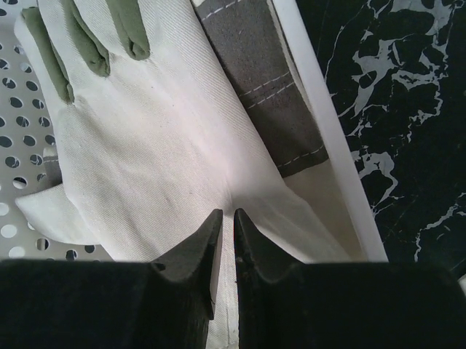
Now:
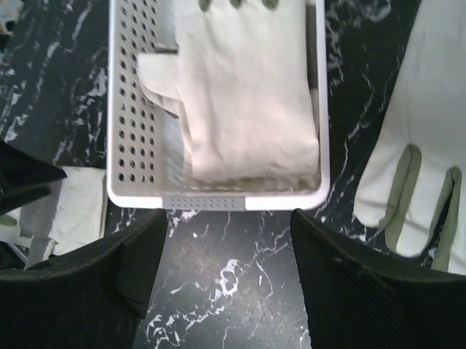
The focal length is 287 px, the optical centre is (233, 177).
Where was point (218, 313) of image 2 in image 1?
out of view
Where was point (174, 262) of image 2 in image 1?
hidden
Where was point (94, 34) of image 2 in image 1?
out of view
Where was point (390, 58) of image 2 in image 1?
out of view
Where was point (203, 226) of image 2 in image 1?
hidden
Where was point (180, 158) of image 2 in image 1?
hidden
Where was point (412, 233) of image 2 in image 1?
out of view
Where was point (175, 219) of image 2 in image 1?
hidden
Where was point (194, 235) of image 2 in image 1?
hidden
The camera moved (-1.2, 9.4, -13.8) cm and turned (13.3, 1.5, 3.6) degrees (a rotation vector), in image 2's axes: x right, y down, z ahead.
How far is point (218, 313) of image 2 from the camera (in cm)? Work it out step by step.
Match in image 1: out of view, so can't triangulate
Estimated depth ≈ 32.3 cm
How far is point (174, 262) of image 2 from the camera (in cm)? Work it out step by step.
Match in image 1: hidden, so can't triangulate
Estimated depth ≈ 34.7 cm
